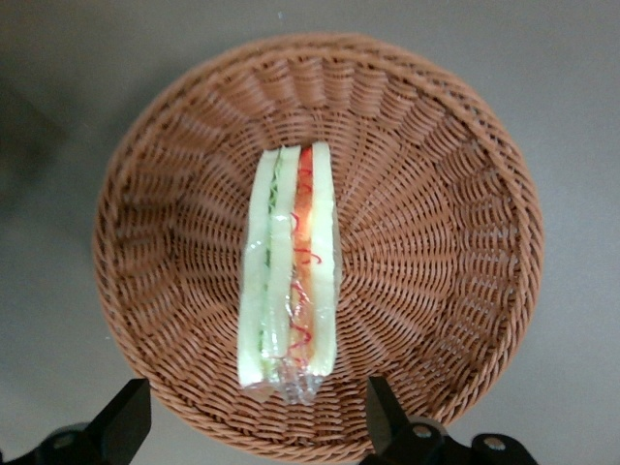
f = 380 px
**How far apart are the spot at <376, 364> and the spot at <213, 333> in real space, point to point?
a: 13.4 centimetres
b: 6.6 centimetres**
a

**Along the viewing direction, how far away is the spot at <213, 333>?
a: 59.8 centimetres
b: 30.1 centimetres**
b

**camera to the spot at <294, 48> distance pls
a: 105.0 centimetres
b: 21.5 centimetres
c: 61.9 centimetres
d: 36.5 centimetres**
b

**I want to know how far the spot at <376, 364> is from the camera.
a: 30.4 centimetres
b: 57.6 centimetres
c: 206.7 centimetres
d: 109.1 centimetres**
a

